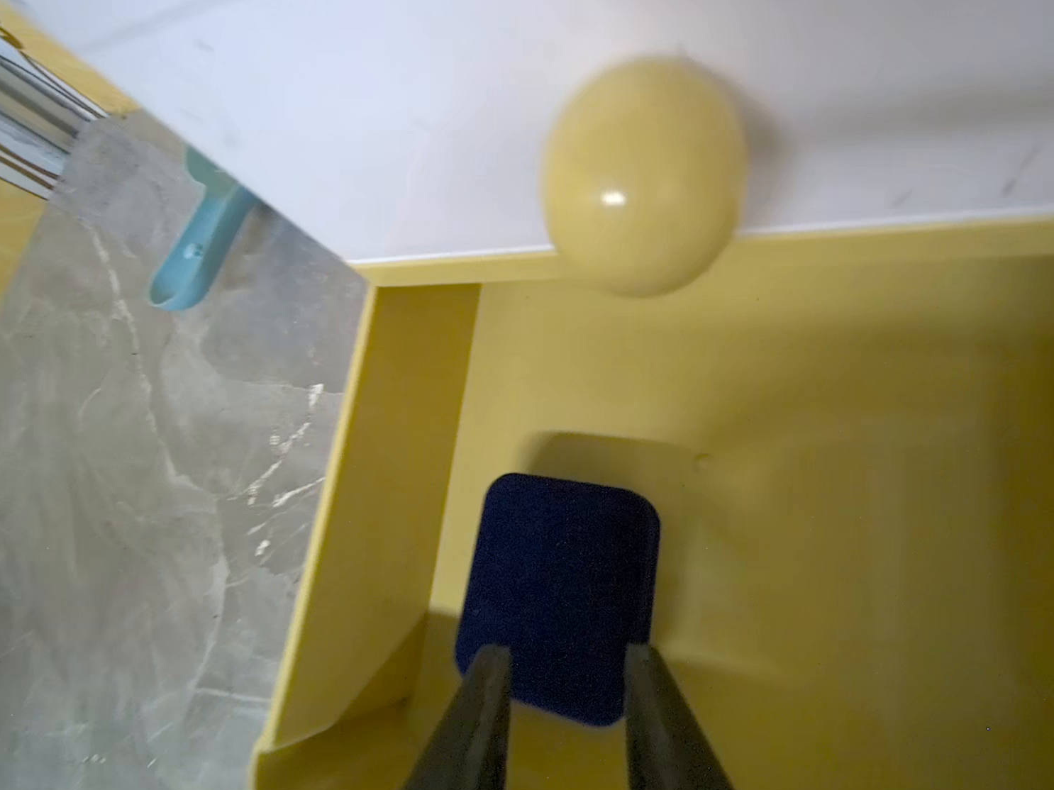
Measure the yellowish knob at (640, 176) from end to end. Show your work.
Real span ≈ 2.6 cm
Edges: (542, 176), (746, 176)
Span in pixels = 746 - 542 = 204 px
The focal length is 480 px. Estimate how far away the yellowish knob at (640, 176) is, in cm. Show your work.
Distance from the camera = focal length × real span / span in pixels = 480 × 2.6 / 204 = 6.1 cm
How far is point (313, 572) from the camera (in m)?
0.13
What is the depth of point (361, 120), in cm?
8.0
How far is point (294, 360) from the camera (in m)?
0.25
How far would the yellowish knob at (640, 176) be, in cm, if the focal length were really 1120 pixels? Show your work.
Distance from the camera = focal length × real span / span in pixels = 1120 × 2.6 / 204 = 14.3 cm
